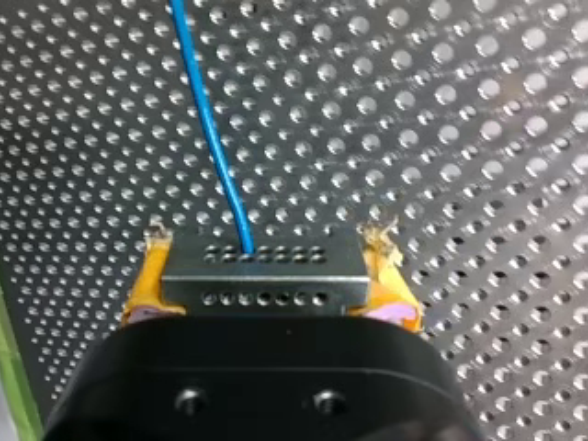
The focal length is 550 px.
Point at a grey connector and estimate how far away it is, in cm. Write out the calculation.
Position in the image: (261, 287)
Endpoints: (162, 271), (366, 271)
Apparent size = 366 − 162 = 204 px
True size ≈ 4.2 cm
Depth = focal length × true size ÷ apparent size = 550 × 4.2 ÷ 204 = 11.3 cm
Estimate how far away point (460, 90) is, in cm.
27.3
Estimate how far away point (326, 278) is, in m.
0.109
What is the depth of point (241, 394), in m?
0.073
